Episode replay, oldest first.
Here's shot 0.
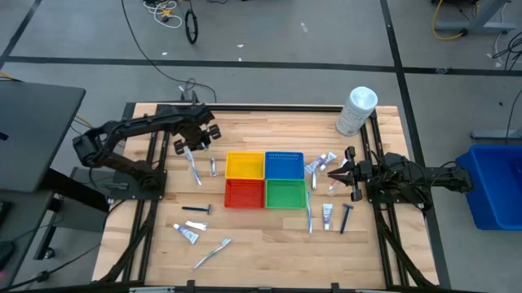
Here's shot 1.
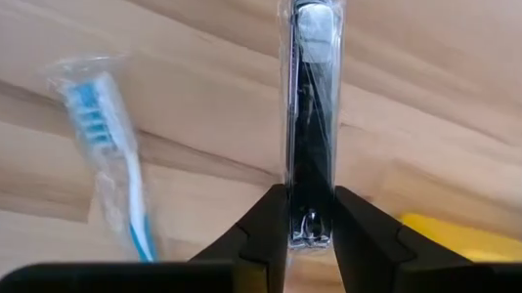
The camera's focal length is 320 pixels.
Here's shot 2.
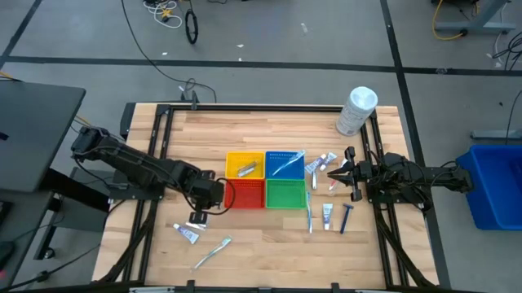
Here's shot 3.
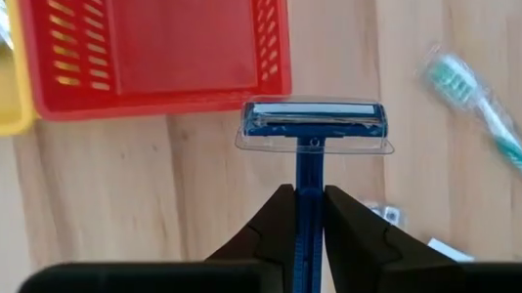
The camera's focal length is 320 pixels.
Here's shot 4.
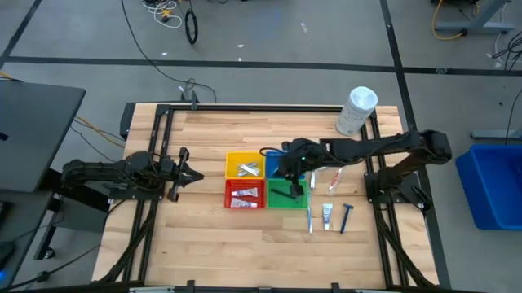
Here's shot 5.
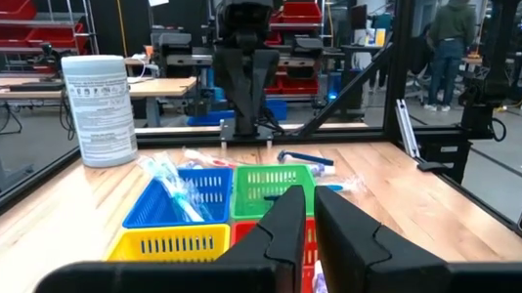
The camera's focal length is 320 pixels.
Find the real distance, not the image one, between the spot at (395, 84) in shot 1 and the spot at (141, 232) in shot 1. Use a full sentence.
Measured in 3D, the distance from the spot at (395, 84) in shot 1 to the spot at (141, 232) in shot 1 is 15.2 cm.

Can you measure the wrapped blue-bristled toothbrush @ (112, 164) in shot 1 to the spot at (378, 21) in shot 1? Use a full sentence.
From the wrapped blue-bristled toothbrush @ (112, 164) in shot 1 to the spot at (378, 21) in shot 1 it is 14.6 cm.

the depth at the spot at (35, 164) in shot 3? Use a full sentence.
As far as I can tell, the spot at (35, 164) in shot 3 is 20.0 cm from the camera.

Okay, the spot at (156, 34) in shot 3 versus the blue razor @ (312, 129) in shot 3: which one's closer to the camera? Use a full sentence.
Checking the spot at (156, 34) in shot 3 against the blue razor @ (312, 129) in shot 3, the one with less depth is the blue razor @ (312, 129) in shot 3.

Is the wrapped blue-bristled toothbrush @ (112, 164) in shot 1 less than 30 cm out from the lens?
yes

